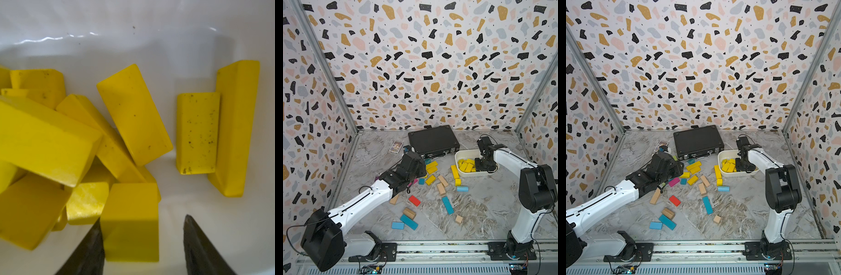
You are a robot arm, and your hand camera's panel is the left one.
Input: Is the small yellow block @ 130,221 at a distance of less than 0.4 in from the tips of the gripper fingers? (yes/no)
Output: no
